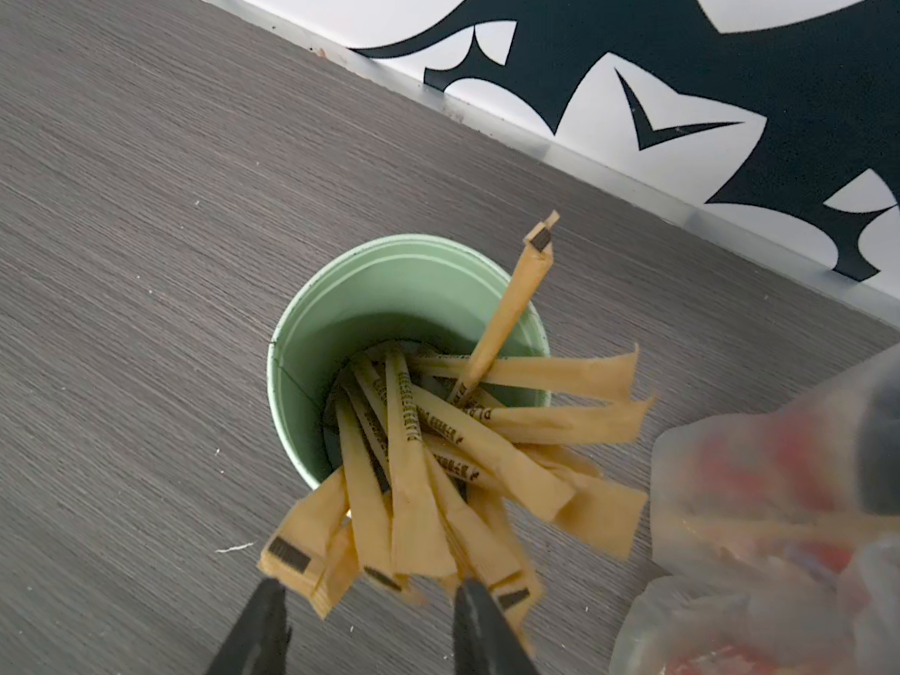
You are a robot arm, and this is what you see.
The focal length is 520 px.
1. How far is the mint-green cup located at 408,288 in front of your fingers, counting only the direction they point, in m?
Roughly 0.155 metres ahead of the tips.
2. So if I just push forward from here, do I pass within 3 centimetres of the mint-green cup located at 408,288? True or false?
true
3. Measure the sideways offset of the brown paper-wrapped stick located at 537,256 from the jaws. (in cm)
That's 5.1 centimetres right.
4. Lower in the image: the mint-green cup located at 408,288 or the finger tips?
In the image, the finger tips appear lower than the mint-green cup located at 408,288.
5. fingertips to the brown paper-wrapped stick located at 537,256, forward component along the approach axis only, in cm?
Around 9.8 centimetres forward.
